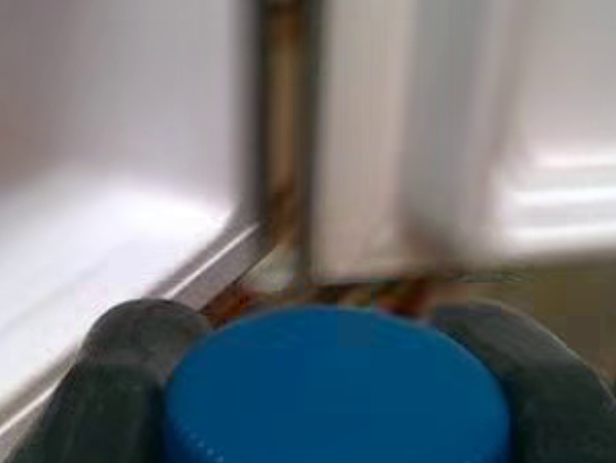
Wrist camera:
<question>Does pixel 526,441 or pixel 475,197 sit farther from the camera?
A) pixel 475,197 B) pixel 526,441</question>
<answer>A</answer>
<question>So how far away from us is pixel 369,76 in this picture?
A) 23 inches B) 13 inches C) 4 inches D) 7 inches</question>
<answer>B</answer>
<question>Which is nearest the camera out of pixel 238,54 and pixel 287,343?
A) pixel 238,54 B) pixel 287,343</question>
<answer>B</answer>
<question>What is the depth value of pixel 99,267?
A) 28 inches B) 14 inches</question>
<answer>B</answer>
<question>Check whether pixel 551,109 lies at a greater depth than the blue screw cap near 332,451.
A) No B) Yes</question>
<answer>B</answer>
<question>Report the point-to-point distance between pixel 99,267 and the blue screw cap near 332,451.
A) 20 inches B) 13 inches</question>
<answer>B</answer>
